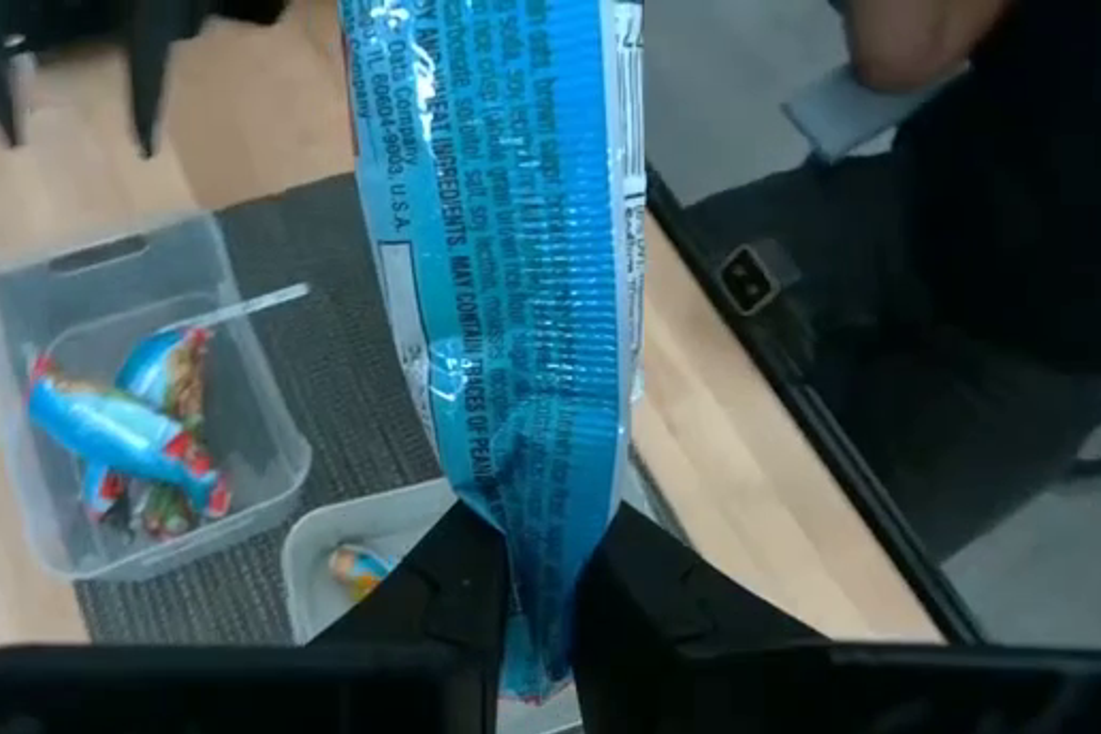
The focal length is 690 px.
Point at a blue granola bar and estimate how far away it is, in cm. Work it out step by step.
Pixel: (511, 321)
Endpoints: (397, 352), (638, 346)
Apparent span = sqrt((638 - 397)^2 + (352 - 346)^2) = 241 px
Actual span: about 2.7 cm
Distance from the camera = focal length * actual span / apparent span = 690 * 2.7 / 241 = 7.7 cm
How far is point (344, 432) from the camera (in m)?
0.464
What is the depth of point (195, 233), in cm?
50.7
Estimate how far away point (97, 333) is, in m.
0.469
